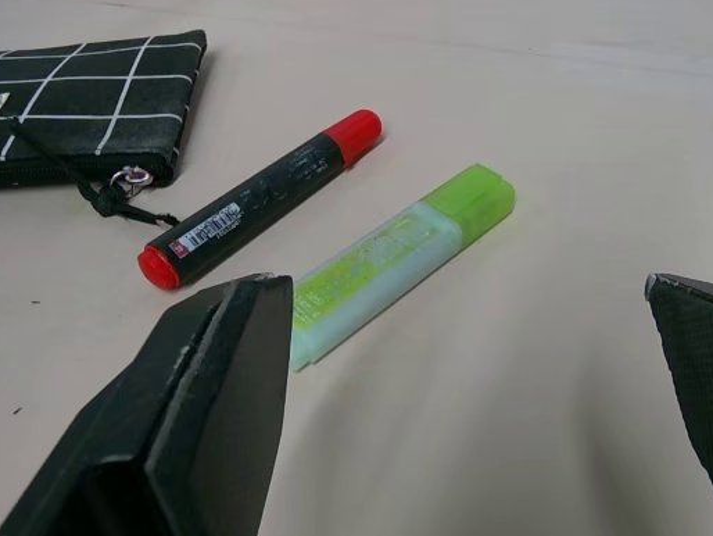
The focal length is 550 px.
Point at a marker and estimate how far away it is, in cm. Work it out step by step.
Pixel: (261, 200)
Endpoints: (250, 178), (277, 220)
Size in pixels = sqrt((277 - 250)**2 + (220 - 178)**2) = 50 px
Real size ~ 1.9 cm
Depth = focal length * real size / size in pixels = 550 * 1.9 / 50 = 20.9 cm
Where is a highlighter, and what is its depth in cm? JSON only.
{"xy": [397, 263], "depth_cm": 18.2}
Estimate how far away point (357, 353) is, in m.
0.172
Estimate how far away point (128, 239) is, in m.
0.212
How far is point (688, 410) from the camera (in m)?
0.088
